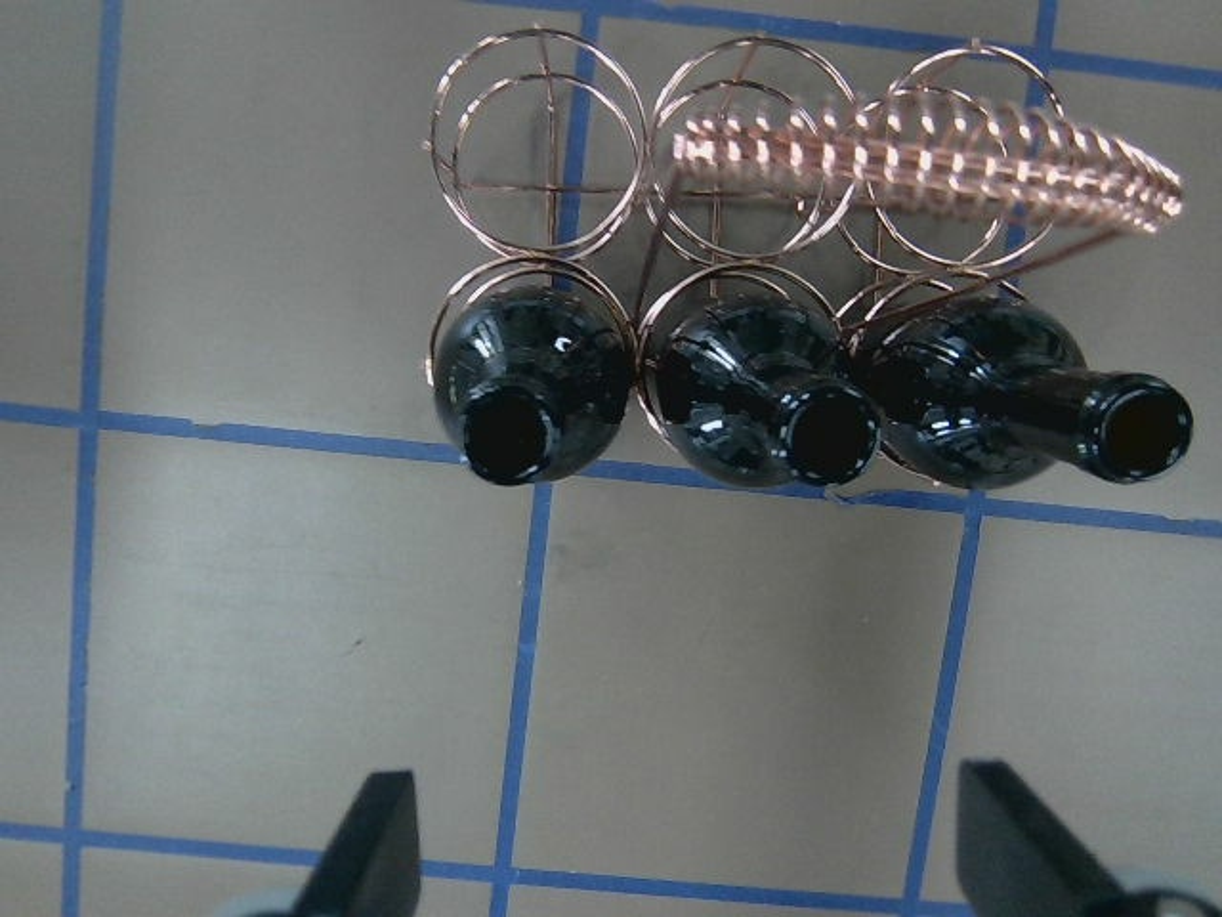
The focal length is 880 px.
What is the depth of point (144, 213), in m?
0.457
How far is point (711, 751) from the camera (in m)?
0.499
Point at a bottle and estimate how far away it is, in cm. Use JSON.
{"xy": [986, 392], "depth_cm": 29.5}
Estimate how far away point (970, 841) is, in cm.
14.0
